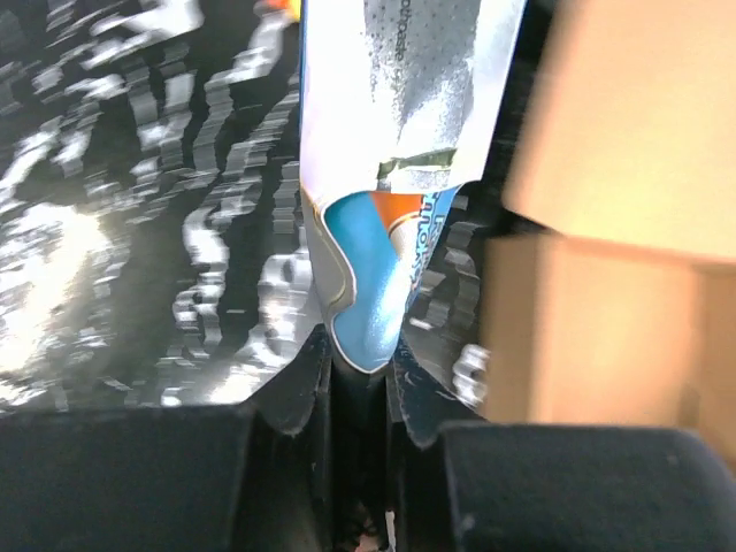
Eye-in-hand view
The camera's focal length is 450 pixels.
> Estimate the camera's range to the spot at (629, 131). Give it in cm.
It's roughly 28.9 cm from the lens.
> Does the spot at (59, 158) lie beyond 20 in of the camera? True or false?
False.
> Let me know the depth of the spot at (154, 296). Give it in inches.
10.3 in or so.
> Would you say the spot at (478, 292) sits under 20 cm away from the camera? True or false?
False.
